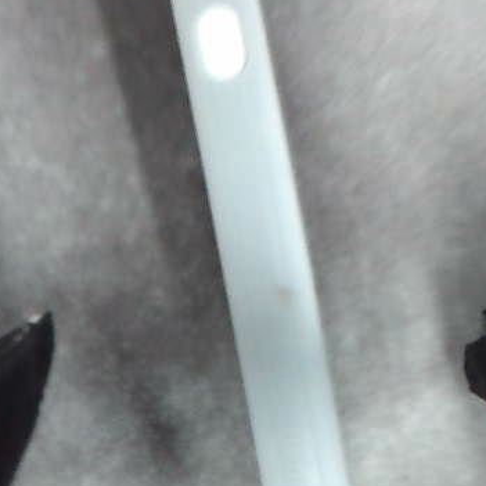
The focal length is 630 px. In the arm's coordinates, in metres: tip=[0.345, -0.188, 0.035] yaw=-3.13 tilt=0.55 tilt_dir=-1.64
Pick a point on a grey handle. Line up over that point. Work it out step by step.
Grey handle: at (258, 290)
Going straight down, the gripper lands at: (269, 356)
Gap right in the image ≈ -0.003 m
Gap up in the image ≈ 0.014 m
Image right, in the arm's axes = (cos(yaw), sin(yaw)) = (cos(-3.13), sin(-3.13)) = (-1.000, -0.012)
Image up, in the arm's axes = (-sin(yaw), cos(yaw)) = (0.012, -1.000)
Move = gap right · image right + gap up · image up = -0.003 · (-1.000, -0.012) + 0.014 · (0.012, -1.000) = (0.003, -0.014) m
Goal = tip + move = (0.345, -0.188) + (0.003, -0.014) = (0.348, -0.202) m
Distance to move = √(0.003² + (-0.014)²) = 0.014 m
Lined up before moving (within 0.02 m)? 0.014 < 0.02, so yes
